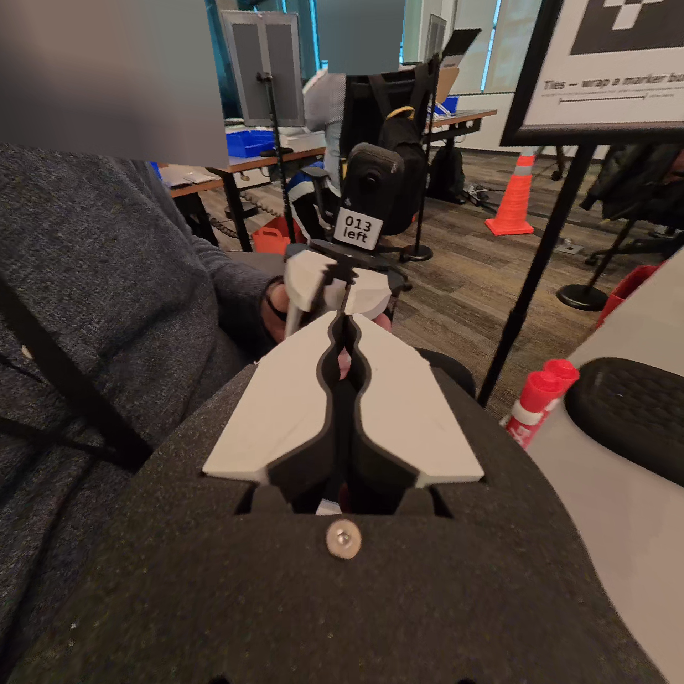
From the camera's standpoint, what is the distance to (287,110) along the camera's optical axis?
3.716 ft

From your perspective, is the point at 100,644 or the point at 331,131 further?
the point at 331,131

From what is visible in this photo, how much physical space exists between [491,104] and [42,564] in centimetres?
599.7

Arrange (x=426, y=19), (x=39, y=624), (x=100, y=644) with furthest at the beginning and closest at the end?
1. (x=426, y=19)
2. (x=39, y=624)
3. (x=100, y=644)

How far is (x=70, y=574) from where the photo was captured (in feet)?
0.504

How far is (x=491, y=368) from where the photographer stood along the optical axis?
2.534ft

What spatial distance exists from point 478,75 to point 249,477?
20.105 feet

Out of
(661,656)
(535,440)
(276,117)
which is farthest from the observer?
(276,117)

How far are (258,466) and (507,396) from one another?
4.349 feet

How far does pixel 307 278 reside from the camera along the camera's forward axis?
16.2 cm

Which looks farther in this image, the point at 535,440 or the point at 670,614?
the point at 535,440

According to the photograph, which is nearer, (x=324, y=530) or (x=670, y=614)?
(x=324, y=530)

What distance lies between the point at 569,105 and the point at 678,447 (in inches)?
16.89

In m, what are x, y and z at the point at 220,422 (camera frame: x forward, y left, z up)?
(0.074, 0.031, -0.021)

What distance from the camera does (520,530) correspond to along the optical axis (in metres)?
0.054

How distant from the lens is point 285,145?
165.5 cm

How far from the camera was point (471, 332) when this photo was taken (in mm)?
1485

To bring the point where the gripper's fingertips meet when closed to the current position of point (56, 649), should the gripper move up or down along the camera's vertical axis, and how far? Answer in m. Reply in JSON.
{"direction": "down", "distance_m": 0.054}

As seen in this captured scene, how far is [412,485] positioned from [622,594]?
253mm

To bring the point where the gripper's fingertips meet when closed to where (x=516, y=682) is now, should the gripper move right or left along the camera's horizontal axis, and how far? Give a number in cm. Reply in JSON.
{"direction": "right", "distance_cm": 2.1}

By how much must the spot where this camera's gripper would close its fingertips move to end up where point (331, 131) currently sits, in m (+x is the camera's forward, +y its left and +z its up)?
(1.173, 0.047, 0.955)

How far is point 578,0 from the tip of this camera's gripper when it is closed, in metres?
0.495

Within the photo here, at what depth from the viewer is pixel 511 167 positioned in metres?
3.845

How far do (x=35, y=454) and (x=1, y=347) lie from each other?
0.184 ft

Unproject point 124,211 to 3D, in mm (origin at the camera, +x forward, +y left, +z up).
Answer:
(203, 154, 92)

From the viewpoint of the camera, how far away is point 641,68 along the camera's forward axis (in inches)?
13.83

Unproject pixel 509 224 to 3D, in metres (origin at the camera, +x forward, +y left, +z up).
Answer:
(2.315, -1.349, 0.947)
